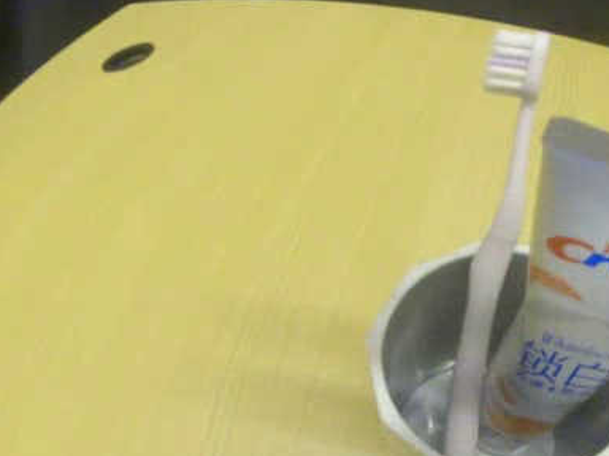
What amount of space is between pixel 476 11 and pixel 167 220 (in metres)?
0.412

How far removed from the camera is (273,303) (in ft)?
0.902

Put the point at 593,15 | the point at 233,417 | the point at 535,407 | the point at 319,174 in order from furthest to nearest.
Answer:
the point at 593,15
the point at 319,174
the point at 233,417
the point at 535,407

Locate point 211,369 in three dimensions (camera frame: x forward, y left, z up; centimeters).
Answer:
(25.5, 5.3, -7.8)

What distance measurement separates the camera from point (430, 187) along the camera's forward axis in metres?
0.316

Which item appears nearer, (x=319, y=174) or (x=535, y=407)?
(x=535, y=407)

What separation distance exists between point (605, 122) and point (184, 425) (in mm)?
384

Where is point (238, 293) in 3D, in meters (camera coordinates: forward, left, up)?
(0.283, 0.038, -0.039)

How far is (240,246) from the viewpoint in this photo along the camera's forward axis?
30.5 cm

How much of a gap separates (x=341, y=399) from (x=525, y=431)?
10.2 centimetres

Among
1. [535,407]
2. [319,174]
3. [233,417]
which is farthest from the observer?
[319,174]

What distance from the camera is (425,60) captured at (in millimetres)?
429

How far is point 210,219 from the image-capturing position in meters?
0.325

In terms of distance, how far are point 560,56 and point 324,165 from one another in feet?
0.923

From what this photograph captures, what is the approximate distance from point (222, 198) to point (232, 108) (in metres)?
0.112

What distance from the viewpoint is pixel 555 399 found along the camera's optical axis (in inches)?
4.74

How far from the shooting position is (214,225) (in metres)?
0.320

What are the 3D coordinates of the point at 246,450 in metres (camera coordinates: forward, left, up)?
(0.222, 0.037, -0.113)

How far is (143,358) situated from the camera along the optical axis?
0.266 meters

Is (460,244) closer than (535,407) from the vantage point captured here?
No

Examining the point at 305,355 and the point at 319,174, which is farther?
the point at 319,174

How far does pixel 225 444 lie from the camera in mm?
226

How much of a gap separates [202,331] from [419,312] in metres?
0.148
